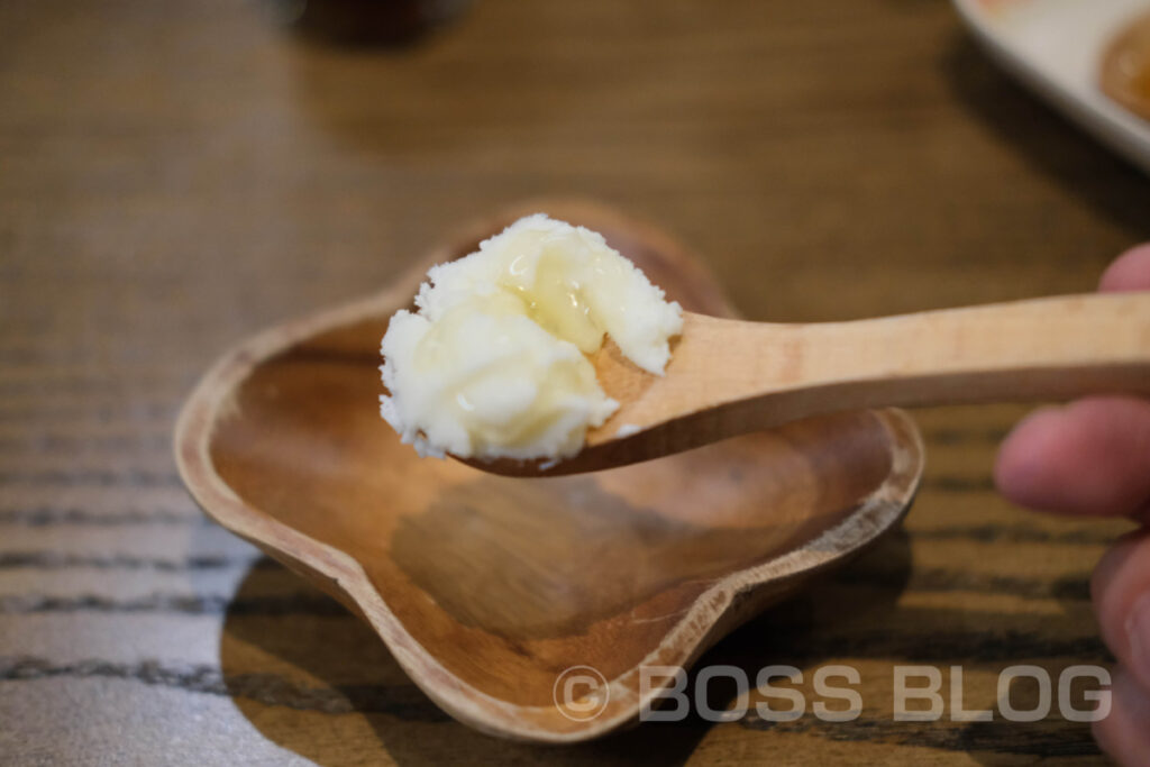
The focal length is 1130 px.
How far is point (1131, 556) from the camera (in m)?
0.139
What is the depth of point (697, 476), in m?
0.176
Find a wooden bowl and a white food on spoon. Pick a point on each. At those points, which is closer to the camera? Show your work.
Wooden bowl: pixel (526, 540), depth ≈ 17.2 cm
White food on spoon: pixel (520, 343), depth ≈ 14.1 cm
Compare the depths: 14.1 < 17.2
Answer: white food on spoon
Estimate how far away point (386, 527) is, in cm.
17.1
